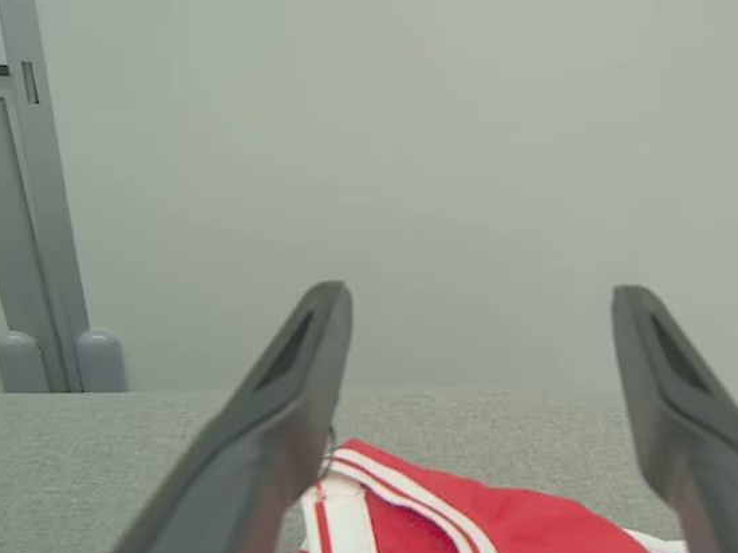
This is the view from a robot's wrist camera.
[request] What depth does the camera see the grey post @ (3, 172) at?
[reply] 60.6 cm
[request] How much distance separates the camera from point (413, 446)?
[reply] 37.2 cm
[request] Could you check if point (523, 260) is closer to the camera than 130 cm?
[reply] yep
[request] Tell me how far into the scene point (435, 465) sits, measured from the camera.
[reply] 35.5 cm
[request] Is point (180, 185) out past 44 cm from the camera?
[reply] yep
[request] How much distance lies between point (729, 51) and the grey post @ (3, 172), point to point?
[reply] 65.9 cm
